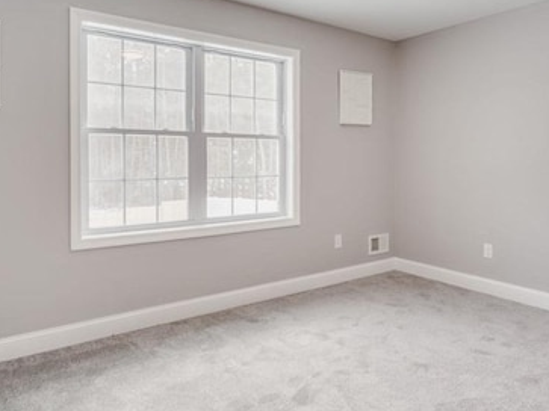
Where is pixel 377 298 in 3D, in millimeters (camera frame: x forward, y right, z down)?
(4021, 926, 822)

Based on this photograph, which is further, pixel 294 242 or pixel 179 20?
pixel 294 242

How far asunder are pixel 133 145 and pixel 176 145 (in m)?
0.34

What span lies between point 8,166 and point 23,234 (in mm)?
436

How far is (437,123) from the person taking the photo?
449 cm

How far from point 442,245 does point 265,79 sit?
243 centimetres

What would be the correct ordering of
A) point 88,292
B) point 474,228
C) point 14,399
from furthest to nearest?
1. point 474,228
2. point 88,292
3. point 14,399

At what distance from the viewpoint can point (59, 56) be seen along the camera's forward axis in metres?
3.00

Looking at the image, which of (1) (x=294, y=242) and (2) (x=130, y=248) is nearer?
(2) (x=130, y=248)

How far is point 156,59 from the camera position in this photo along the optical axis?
348 cm

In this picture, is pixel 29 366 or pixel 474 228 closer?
pixel 29 366

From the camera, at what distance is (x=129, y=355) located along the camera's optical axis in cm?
296

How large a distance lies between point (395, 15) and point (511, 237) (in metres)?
2.27

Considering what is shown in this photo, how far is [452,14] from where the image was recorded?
12.8 ft

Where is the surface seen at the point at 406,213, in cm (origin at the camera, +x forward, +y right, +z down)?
(488, 145, 8)

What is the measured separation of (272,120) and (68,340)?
243 centimetres

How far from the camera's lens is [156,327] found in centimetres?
344

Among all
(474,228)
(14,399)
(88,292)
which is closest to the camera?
(14,399)

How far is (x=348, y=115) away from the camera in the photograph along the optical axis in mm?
4525

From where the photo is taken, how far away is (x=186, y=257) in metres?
3.63

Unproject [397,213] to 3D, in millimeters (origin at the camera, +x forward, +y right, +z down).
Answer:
(4984, 1382, 86)

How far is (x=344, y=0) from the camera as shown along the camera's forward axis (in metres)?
3.63

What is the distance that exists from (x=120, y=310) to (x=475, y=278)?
314cm
